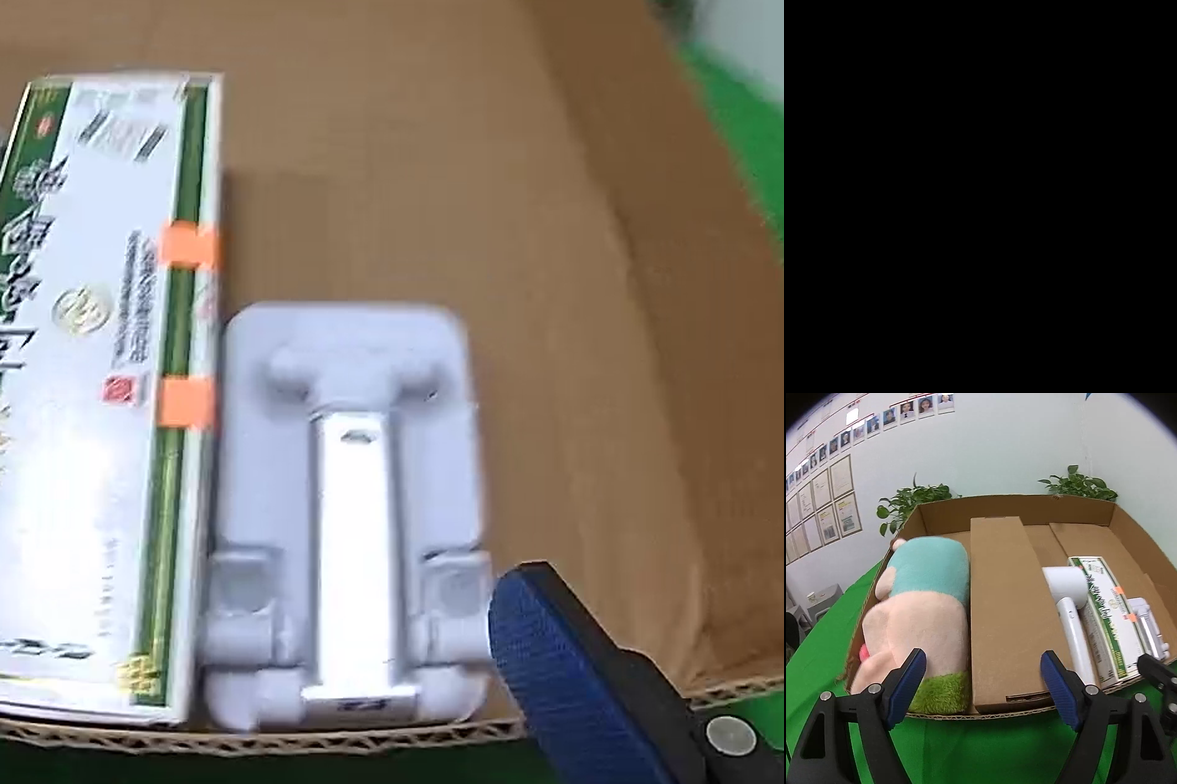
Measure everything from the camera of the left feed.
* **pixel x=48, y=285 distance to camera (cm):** 15.8
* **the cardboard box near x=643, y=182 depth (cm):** 23.7
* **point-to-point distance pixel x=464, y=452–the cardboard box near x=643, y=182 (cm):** 12.0
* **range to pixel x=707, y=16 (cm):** 85.0
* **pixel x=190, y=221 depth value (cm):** 17.4
